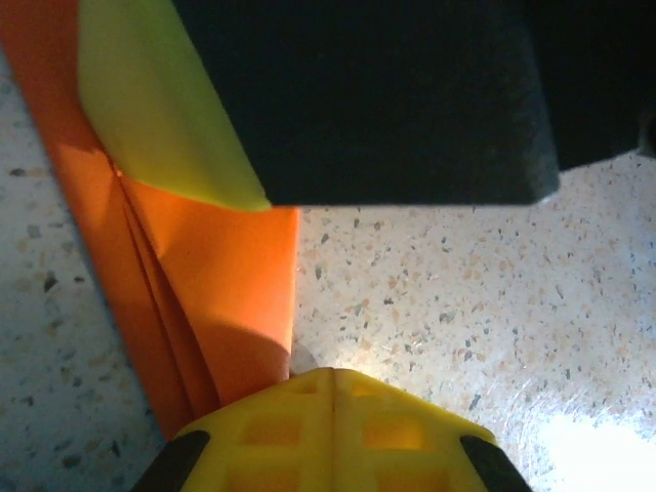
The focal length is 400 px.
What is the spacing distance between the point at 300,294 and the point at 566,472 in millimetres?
124

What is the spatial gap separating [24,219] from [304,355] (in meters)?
0.061

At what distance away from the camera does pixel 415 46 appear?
0.039m

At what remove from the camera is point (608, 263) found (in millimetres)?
160

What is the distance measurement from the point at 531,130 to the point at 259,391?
0.215 ft

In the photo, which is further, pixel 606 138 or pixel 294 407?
pixel 294 407

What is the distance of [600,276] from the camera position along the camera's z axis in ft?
0.514

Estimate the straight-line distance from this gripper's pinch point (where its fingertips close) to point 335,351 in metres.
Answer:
0.009

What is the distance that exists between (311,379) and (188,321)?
28mm

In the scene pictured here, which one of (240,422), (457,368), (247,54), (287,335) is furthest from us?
(457,368)

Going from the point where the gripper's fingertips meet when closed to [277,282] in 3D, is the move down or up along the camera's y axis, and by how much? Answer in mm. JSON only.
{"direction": "up", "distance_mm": 26}

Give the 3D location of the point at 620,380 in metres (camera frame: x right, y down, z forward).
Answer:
(0.119, 0.055, 0.161)

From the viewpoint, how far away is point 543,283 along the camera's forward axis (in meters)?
0.138

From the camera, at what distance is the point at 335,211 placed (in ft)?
0.324

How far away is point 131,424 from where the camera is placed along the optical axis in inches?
2.95

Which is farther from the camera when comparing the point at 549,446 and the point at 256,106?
the point at 549,446

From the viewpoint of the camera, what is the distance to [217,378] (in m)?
0.081

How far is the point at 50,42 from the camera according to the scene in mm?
69

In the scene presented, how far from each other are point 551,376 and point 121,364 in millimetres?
136

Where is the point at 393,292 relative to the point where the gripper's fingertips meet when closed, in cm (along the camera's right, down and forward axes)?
(1.6, -2.2, 1.3)

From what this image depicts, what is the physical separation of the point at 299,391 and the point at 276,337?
13 millimetres

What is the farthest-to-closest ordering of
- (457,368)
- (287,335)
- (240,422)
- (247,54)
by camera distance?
1. (457,368)
2. (287,335)
3. (240,422)
4. (247,54)

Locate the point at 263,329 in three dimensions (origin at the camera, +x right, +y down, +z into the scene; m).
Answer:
(-0.014, 0.018, 0.086)

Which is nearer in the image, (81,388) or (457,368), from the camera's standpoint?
(81,388)

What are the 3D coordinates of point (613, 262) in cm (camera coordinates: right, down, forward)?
(11.7, 0.7, 16.2)

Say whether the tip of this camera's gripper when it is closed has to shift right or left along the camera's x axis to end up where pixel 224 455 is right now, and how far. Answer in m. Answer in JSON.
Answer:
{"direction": "left", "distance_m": 0.016}

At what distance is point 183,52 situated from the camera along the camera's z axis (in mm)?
42
